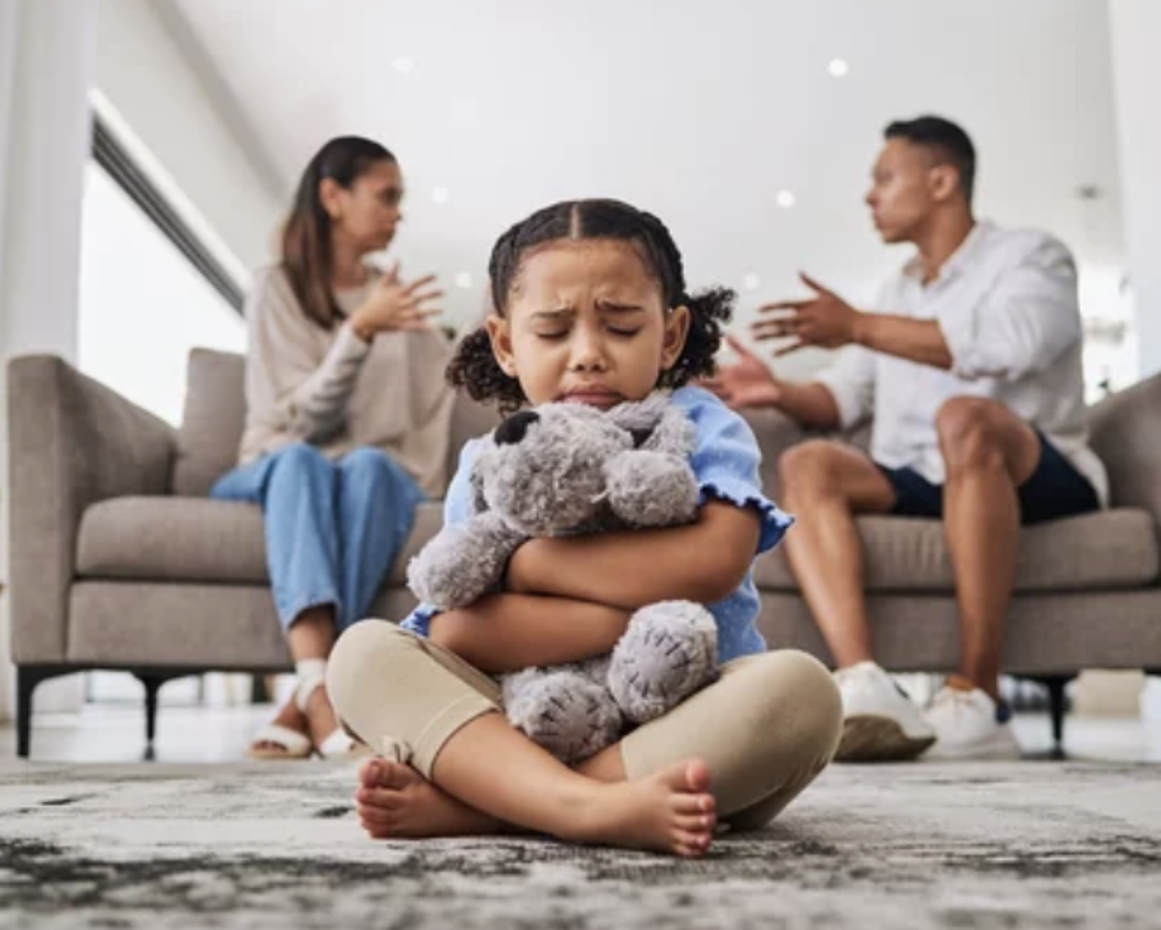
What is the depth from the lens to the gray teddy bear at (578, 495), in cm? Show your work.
Edges: (569, 401), (569, 765)
Real span across the view: about 23.2 cm
Apparent span = 765 - 401 = 364 px
Focal length: about 1380 px
Distance from the camera = focal length * real span / apparent span = 1380 * 23.2 / 364 = 88.0 cm
